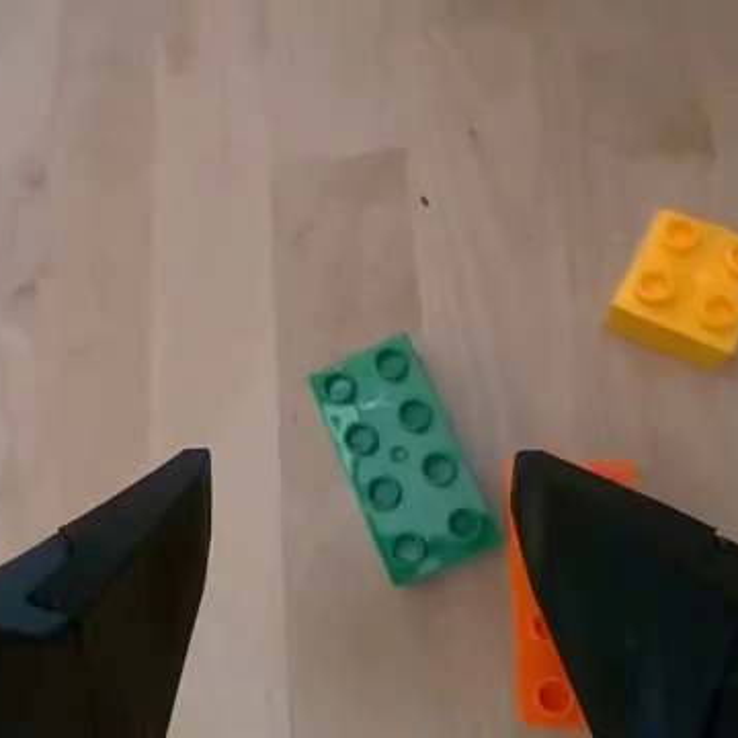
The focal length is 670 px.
[request] How far apart are the fingertips and the small green studded plastic brick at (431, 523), in inches? No need to be exact.
[reply] 3 in
